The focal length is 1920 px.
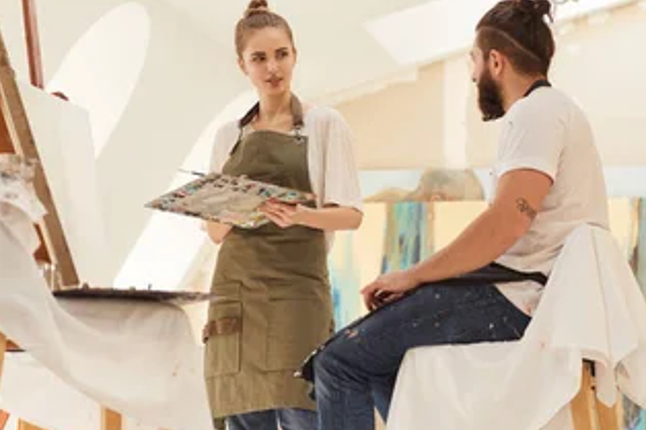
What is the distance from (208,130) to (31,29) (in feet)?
12.1

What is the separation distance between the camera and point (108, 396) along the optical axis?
395 cm

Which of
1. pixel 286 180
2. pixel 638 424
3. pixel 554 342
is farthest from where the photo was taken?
pixel 638 424

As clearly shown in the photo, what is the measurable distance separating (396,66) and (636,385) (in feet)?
19.1

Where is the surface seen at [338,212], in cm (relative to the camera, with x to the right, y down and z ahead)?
(4, 0, 438)

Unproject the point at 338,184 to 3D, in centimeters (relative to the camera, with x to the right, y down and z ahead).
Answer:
(4, -7, 446)

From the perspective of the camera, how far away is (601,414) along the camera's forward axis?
157 inches

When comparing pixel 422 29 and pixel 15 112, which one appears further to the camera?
pixel 422 29

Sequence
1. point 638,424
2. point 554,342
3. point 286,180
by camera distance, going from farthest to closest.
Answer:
point 638,424 → point 286,180 → point 554,342

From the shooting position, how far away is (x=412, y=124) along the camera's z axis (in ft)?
31.8

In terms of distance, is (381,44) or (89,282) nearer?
(89,282)

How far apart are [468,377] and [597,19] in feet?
20.2

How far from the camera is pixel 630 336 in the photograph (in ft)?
12.5

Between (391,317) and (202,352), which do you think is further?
(202,352)

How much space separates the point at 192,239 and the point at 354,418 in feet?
17.4

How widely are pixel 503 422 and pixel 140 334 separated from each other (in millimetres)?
798

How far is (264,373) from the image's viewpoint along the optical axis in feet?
14.3

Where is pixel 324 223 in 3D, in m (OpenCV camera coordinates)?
(0.00, 0.02, 4.32)

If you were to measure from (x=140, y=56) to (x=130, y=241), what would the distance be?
910 millimetres

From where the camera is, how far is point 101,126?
763 centimetres

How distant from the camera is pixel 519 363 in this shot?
150 inches

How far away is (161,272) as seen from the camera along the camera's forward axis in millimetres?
9169

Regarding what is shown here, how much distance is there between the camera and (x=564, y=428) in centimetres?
394
